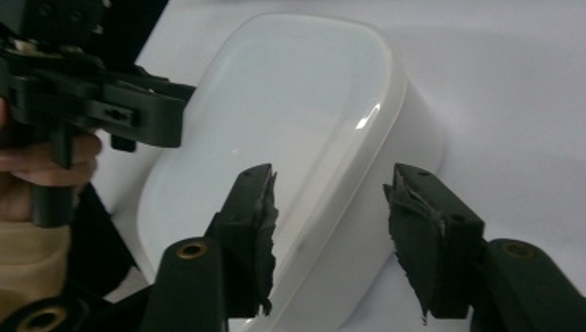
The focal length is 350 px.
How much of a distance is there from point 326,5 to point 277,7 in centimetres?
5.8

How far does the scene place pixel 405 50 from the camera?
18.4 cm

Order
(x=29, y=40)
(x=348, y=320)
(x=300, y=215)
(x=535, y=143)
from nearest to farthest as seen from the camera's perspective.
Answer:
(x=300, y=215) → (x=535, y=143) → (x=348, y=320) → (x=29, y=40)

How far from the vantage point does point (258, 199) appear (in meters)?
0.080

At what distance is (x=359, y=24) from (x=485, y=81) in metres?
0.070

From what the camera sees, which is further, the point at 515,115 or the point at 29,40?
the point at 29,40

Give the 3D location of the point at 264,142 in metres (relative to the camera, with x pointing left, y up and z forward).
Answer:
(0.011, 0.009, 0.130)

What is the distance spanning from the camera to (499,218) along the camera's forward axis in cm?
12.8

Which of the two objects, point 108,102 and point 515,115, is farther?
point 108,102

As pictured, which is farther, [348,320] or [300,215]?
[348,320]

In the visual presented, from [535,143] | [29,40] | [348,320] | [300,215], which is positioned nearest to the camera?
[300,215]

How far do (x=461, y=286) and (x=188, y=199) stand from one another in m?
0.115

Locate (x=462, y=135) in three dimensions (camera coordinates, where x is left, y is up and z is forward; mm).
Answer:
(-74, 13, 148)

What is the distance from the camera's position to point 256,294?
0.244 feet

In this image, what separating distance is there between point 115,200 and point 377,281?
0.298 m

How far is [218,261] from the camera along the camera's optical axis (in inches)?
2.53

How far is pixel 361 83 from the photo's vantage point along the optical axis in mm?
108

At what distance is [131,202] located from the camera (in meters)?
0.331

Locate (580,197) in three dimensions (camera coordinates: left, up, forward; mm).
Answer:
(-98, -11, 114)

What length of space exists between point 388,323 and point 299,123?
0.299ft

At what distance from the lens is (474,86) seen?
5.98 inches

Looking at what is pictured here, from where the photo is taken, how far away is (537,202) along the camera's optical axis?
12.1 centimetres

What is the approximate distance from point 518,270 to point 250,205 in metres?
0.053
